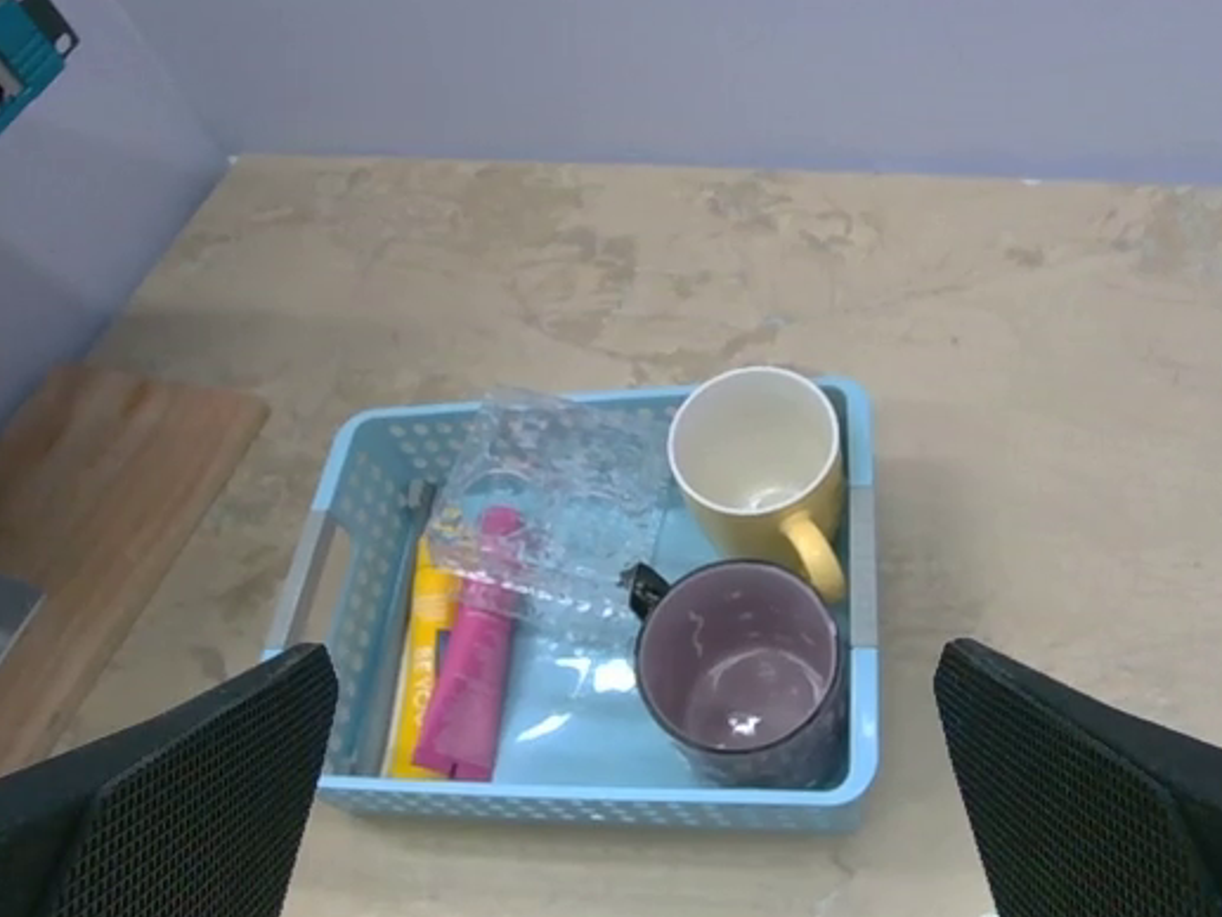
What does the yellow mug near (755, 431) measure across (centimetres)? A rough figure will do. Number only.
8
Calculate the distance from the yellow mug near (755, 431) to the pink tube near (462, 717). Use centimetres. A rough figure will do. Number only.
21
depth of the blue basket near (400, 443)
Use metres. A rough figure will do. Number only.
0.60
